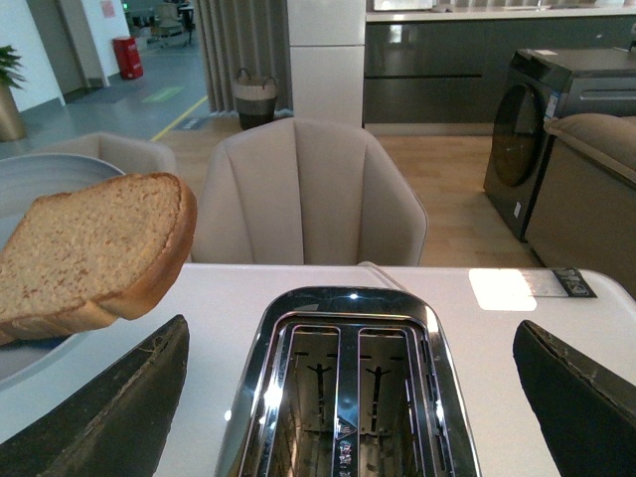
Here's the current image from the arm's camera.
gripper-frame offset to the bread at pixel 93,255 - left by 131 mm, down by 44 mm, forward by 106 mm
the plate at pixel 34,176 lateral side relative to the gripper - left
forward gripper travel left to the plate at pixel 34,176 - 210 mm
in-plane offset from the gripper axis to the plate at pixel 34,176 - left by 227 mm, down by 37 mm
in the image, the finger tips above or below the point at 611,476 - above
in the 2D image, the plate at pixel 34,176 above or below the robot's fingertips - above
